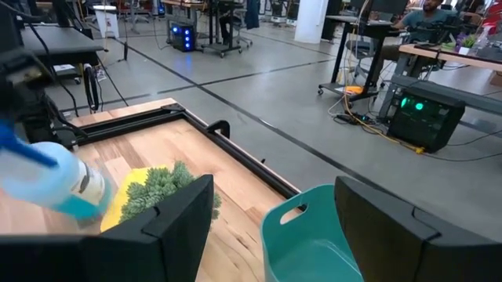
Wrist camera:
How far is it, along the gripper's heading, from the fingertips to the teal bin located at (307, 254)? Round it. 25 centimetres.
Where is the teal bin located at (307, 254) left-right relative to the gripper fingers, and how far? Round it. Right 9 centimetres.
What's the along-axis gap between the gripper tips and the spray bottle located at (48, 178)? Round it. 22 centimetres.
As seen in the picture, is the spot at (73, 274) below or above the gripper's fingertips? Below.
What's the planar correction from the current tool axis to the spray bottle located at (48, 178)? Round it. Left 29 centimetres / down 12 centimetres.
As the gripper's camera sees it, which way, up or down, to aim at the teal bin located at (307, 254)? Down.
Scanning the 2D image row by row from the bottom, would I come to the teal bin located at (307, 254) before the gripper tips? Yes.
